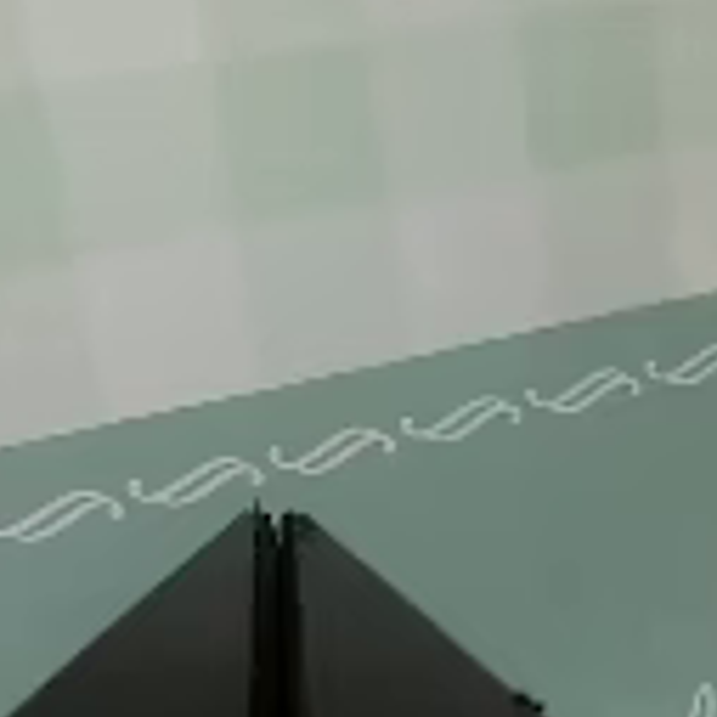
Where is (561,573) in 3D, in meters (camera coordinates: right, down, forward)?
(0.052, 0.055, 0.353)

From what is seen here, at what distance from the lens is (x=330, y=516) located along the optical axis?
1.084ft

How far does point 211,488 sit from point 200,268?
5.2 centimetres

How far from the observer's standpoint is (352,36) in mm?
319

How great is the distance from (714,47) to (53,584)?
0.694 ft

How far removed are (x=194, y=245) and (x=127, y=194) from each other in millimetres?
19

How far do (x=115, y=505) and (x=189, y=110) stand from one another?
0.304ft

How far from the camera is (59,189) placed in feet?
0.989

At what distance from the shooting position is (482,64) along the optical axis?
0.330 meters

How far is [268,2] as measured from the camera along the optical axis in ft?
1.023

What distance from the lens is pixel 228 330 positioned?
0.317 metres

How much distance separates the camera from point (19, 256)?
0.984 ft

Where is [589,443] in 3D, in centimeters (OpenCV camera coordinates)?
(5.9, 2.2, 35.1)

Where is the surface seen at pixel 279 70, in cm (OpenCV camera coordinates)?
(-1.8, -6.7, 31.4)

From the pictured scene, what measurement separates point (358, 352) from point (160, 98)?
0.076 meters

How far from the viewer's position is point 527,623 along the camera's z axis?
1.153 feet

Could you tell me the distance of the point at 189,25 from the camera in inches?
12.07

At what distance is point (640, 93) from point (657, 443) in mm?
90
